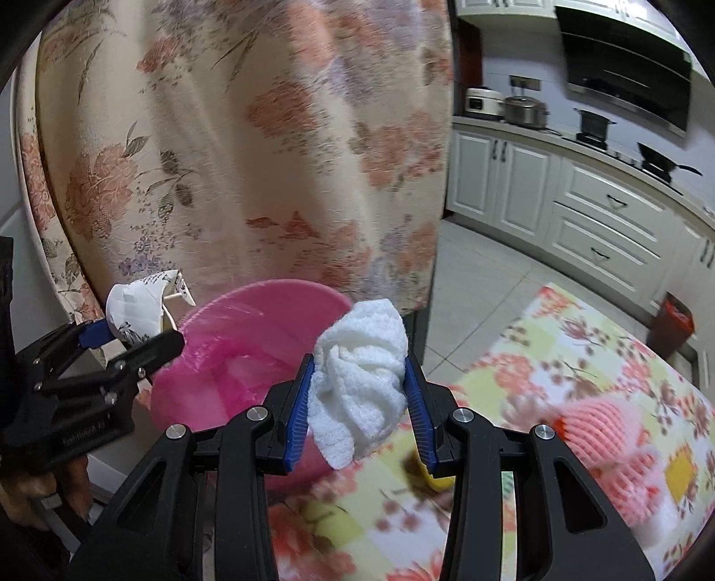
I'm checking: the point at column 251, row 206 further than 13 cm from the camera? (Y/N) Y
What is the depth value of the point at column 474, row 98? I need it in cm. About 134.1 cm
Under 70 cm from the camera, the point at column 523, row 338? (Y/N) Y
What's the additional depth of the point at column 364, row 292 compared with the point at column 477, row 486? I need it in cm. About 41.5 cm
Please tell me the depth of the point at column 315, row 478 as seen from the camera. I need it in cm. About 22.0 cm
